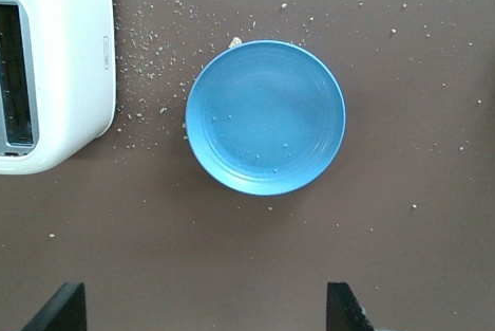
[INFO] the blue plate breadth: 19.5 cm
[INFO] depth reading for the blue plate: 52.0 cm
